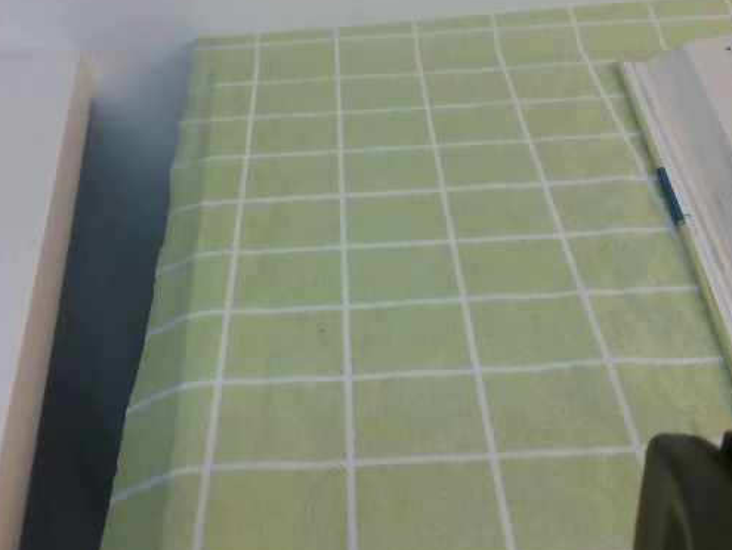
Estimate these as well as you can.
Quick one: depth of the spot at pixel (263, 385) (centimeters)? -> Roughly 33 cm.
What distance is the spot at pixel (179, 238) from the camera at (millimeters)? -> Approximately 397 mm.
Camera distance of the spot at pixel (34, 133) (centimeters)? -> Depth: 47 cm.
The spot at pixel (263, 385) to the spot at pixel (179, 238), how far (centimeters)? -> 10 cm or so.
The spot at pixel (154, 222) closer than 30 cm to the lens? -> No
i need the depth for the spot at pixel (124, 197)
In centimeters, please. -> It's about 61 cm away.
